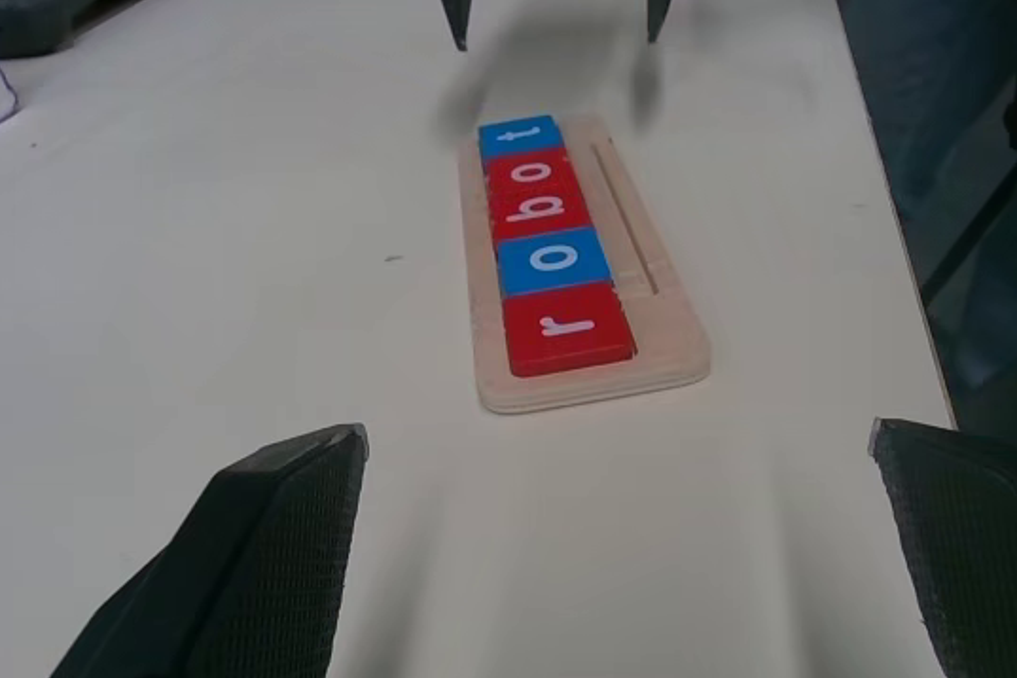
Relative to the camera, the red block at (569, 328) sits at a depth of 20.6 cm.
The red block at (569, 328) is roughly 3.3 cm across.
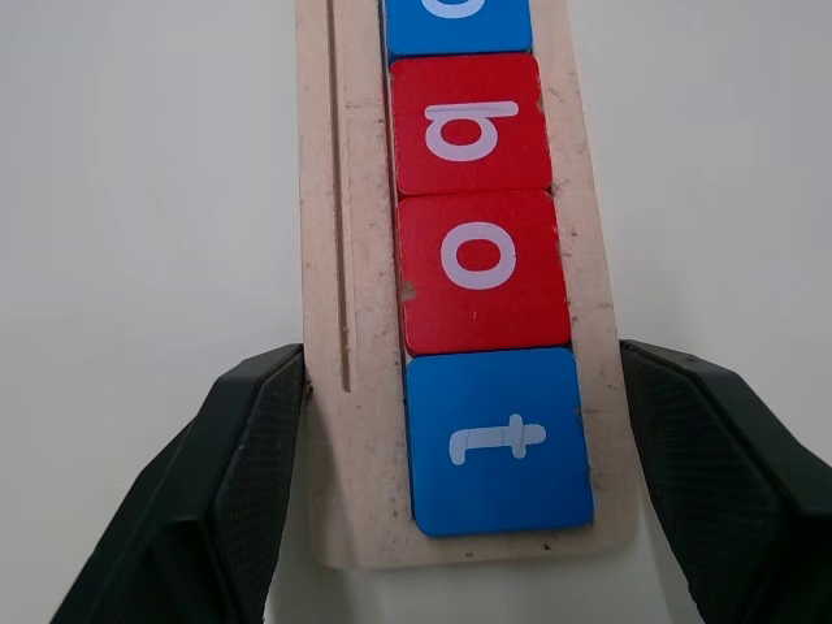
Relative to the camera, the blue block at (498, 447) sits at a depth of 8.8 cm.
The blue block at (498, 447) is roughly 3.0 cm across.
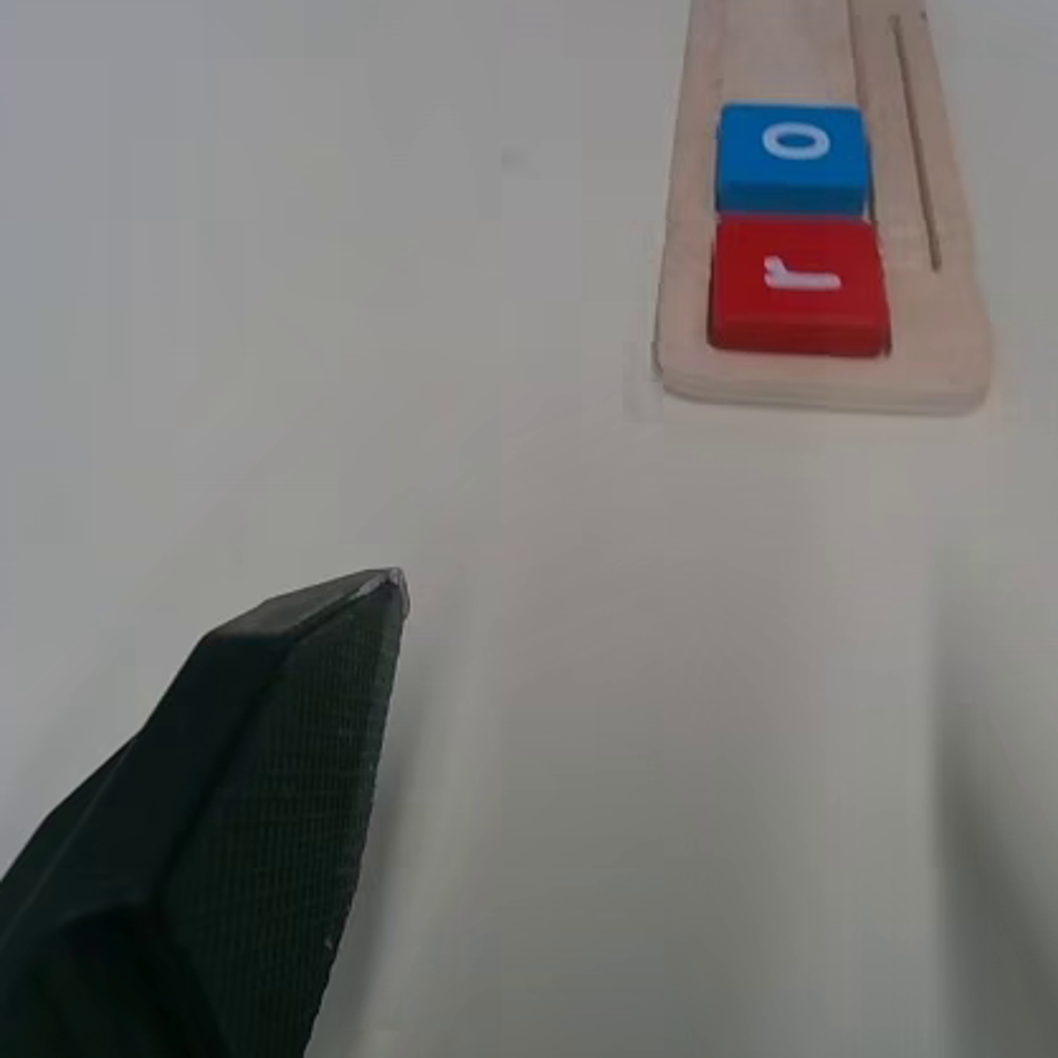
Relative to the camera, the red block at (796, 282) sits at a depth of 18.6 cm.
